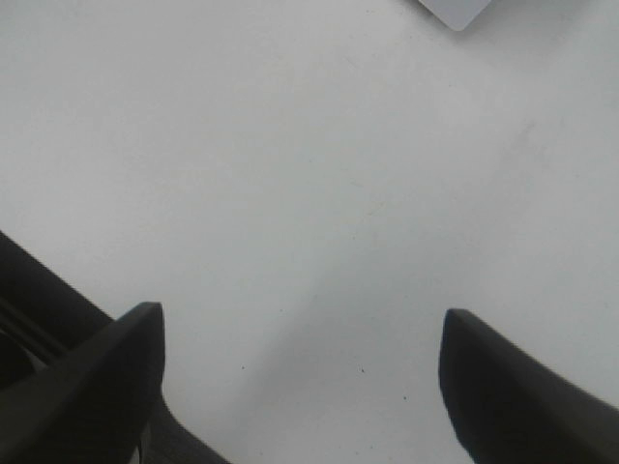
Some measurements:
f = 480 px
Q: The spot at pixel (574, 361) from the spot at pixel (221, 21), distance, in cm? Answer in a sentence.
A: Between the spot at pixel (574, 361) and the spot at pixel (221, 21), the distance is 36.1 centimetres.
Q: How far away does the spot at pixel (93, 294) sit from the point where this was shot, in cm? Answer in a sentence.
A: Along the camera's viewing axis, the spot at pixel (93, 294) is 31.4 centimetres out.
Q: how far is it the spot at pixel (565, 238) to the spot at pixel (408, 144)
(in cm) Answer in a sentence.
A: The actual distance between the spot at pixel (565, 238) and the spot at pixel (408, 144) is close to 14.2 centimetres.
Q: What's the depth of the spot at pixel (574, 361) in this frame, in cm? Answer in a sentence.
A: In camera coordinates, the spot at pixel (574, 361) has a depth of 36.1 centimetres.
